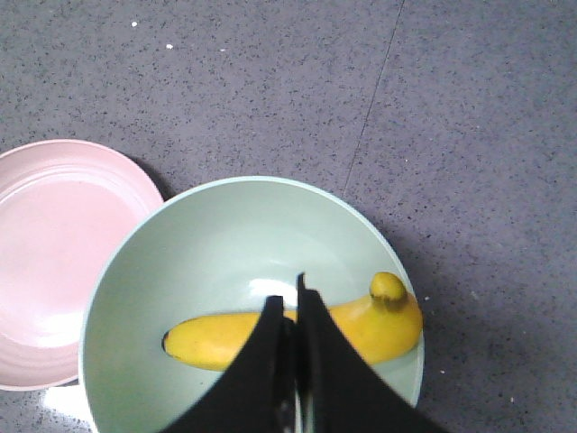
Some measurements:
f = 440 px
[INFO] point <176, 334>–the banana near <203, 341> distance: 2.2cm
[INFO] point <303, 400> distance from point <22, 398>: 32.9cm
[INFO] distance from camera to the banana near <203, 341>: 30.0cm
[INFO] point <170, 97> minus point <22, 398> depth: 8.6cm
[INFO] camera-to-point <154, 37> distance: 44.6cm
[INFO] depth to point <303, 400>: 9.6cm
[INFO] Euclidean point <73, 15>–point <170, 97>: 14.5cm
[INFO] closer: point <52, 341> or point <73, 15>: point <52, 341>
